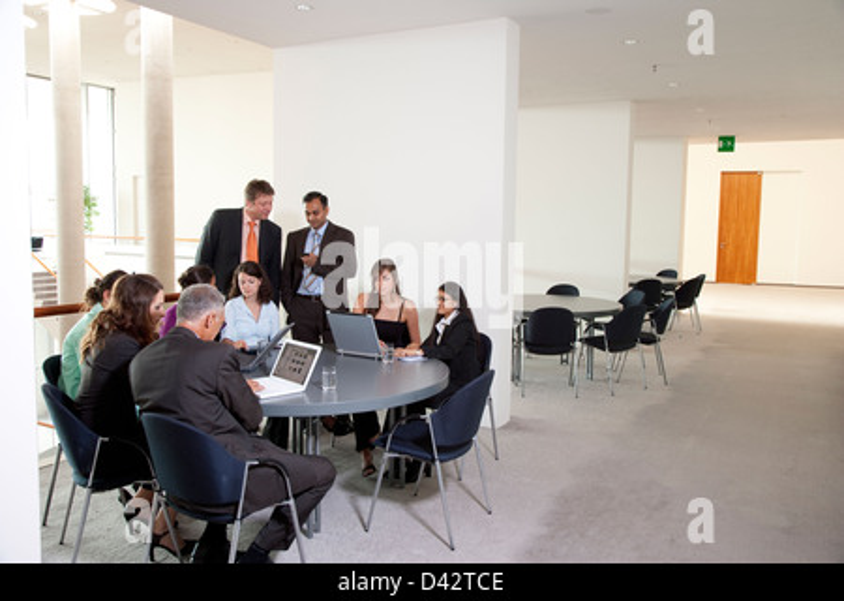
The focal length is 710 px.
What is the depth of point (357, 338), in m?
4.37
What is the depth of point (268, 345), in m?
4.00
